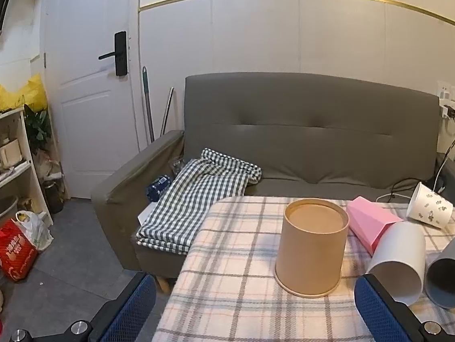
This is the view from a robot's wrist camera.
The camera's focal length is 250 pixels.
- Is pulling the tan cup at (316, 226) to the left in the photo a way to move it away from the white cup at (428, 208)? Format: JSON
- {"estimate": "yes"}
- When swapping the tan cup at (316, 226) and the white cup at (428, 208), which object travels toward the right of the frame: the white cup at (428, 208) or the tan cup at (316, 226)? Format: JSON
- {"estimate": "the tan cup"}
